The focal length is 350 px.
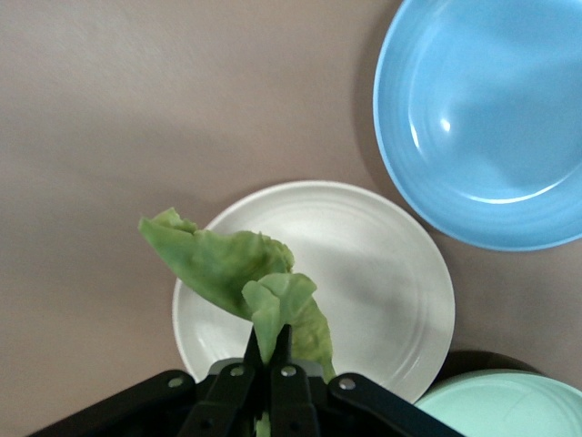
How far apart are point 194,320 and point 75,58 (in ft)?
0.659

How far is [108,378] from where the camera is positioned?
0.289 m

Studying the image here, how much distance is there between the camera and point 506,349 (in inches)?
10.85

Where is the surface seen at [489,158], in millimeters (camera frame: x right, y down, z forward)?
(135, -44, 241)

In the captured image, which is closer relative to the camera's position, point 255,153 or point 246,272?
point 246,272

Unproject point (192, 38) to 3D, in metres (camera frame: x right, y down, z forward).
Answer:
(-0.069, -0.124, 0.237)

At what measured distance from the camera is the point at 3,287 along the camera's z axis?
276mm

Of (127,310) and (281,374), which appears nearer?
(281,374)

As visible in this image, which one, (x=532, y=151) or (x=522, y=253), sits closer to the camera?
(x=532, y=151)

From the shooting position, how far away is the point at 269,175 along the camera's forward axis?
0.254 meters

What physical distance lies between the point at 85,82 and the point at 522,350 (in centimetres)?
38.3

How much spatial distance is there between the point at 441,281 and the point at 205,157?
18.7 centimetres

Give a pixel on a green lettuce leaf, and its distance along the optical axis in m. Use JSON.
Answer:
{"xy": [238, 269], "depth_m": 0.158}

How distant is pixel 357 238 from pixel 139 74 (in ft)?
0.622

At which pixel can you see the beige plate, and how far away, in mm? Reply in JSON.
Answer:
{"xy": [382, 283], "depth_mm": 256}

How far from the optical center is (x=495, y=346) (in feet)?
0.903

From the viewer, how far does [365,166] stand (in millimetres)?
251

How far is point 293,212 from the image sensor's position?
0.797 ft

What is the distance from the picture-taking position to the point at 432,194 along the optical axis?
0.242m
